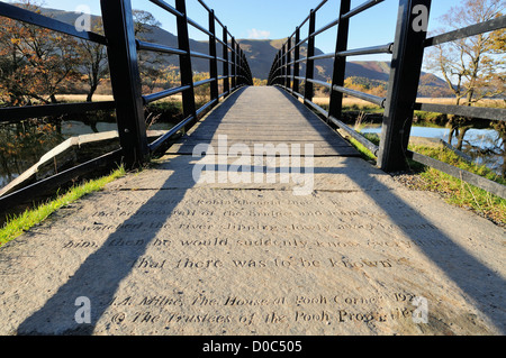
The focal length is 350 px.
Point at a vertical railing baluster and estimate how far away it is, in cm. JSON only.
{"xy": [214, 57], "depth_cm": 421.9}
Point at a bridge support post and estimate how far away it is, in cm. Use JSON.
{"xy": [309, 55], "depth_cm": 455.4}
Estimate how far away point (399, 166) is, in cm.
225.8
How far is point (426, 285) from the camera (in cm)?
139.5
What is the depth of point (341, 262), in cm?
149.4
